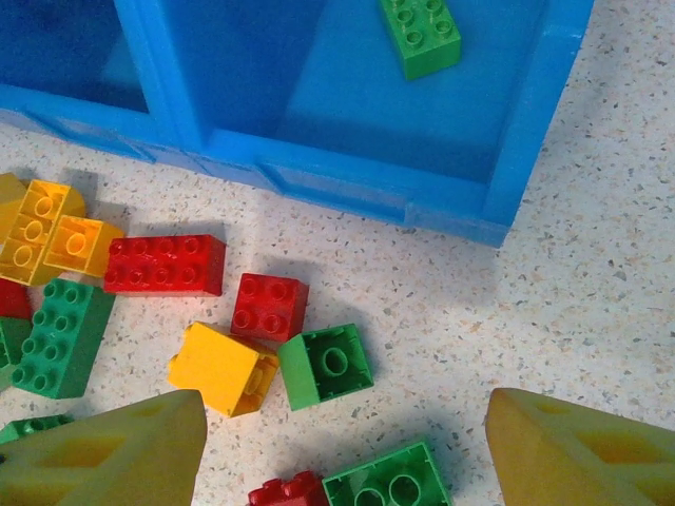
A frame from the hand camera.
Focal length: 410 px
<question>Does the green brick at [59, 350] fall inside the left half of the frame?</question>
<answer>yes</answer>
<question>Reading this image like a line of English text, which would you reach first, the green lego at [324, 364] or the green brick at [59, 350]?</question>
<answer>the green brick</answer>
